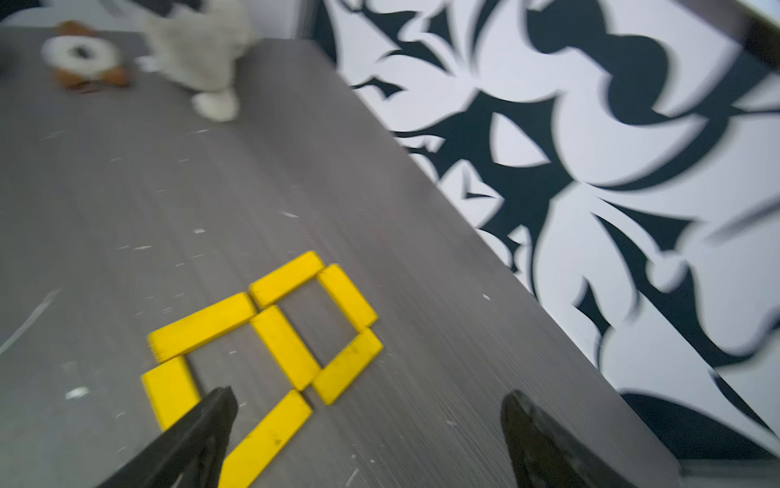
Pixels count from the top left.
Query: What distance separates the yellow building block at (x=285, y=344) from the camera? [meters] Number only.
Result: 0.29
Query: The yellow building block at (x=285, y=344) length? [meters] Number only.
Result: 0.09
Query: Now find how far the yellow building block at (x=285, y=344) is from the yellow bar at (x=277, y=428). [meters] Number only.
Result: 0.07
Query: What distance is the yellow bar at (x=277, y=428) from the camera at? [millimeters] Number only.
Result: 257
